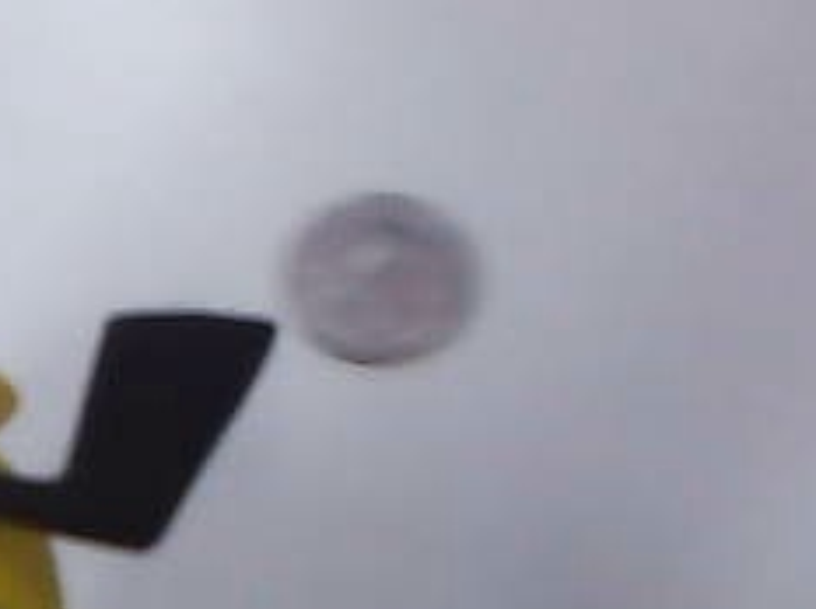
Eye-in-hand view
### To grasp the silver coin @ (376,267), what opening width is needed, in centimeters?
1.9 centimeters.

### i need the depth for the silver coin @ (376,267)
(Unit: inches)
6.4 inches.

